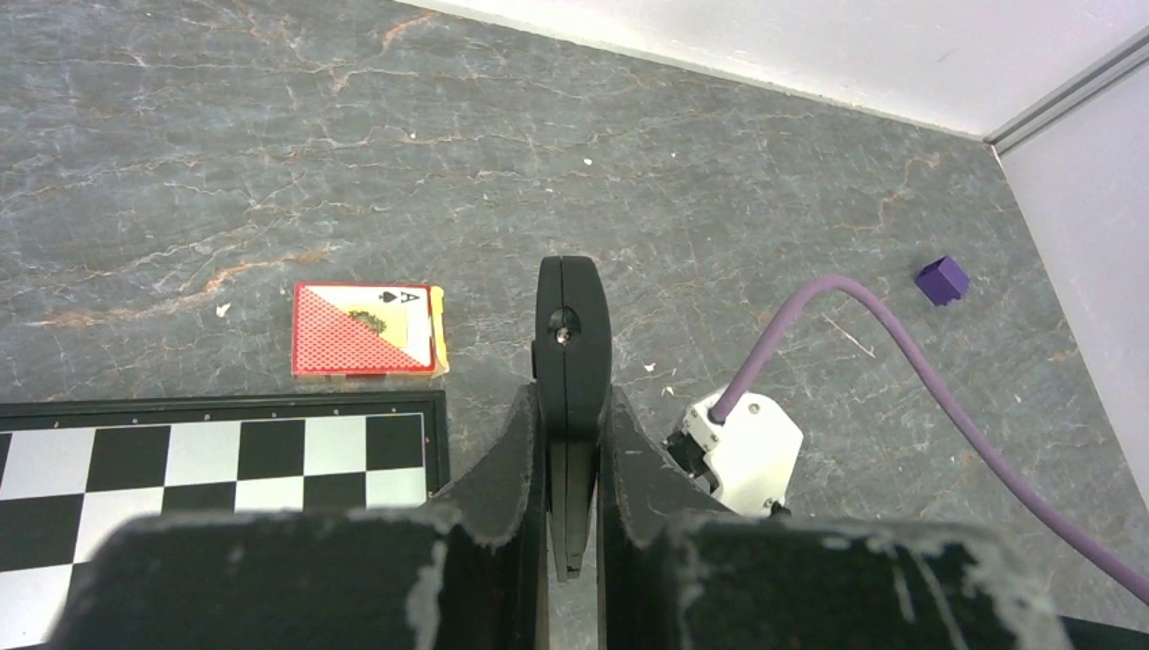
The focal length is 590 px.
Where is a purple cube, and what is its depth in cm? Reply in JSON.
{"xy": [943, 280], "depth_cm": 62.6}
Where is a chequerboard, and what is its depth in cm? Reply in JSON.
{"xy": [109, 461], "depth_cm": 31.9}
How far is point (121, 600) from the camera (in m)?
0.032
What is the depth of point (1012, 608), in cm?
3.1
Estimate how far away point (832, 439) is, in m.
0.526
